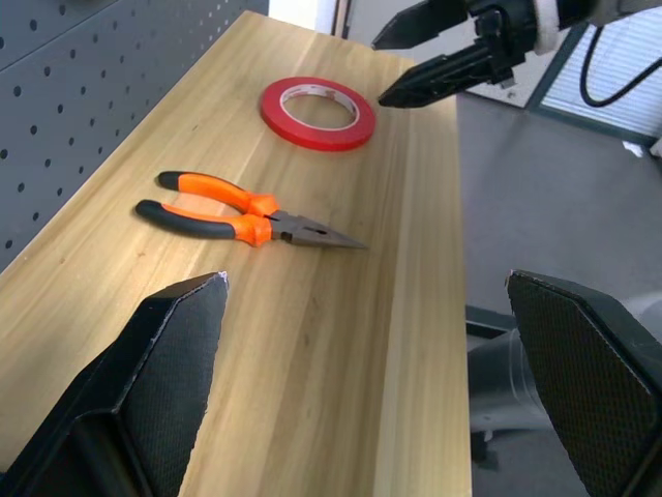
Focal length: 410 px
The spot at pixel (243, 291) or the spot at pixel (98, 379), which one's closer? The spot at pixel (98, 379).
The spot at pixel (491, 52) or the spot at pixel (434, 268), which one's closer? The spot at pixel (491, 52).
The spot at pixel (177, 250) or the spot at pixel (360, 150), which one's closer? The spot at pixel (177, 250).
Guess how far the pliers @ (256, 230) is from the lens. Approx. 11.2 inches.
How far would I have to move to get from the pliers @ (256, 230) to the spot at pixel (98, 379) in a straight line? Approx. 9.0 inches.
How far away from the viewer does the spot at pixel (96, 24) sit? Approx. 10.2 inches.
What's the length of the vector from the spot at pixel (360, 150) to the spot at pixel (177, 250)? Approx. 8.0 inches.
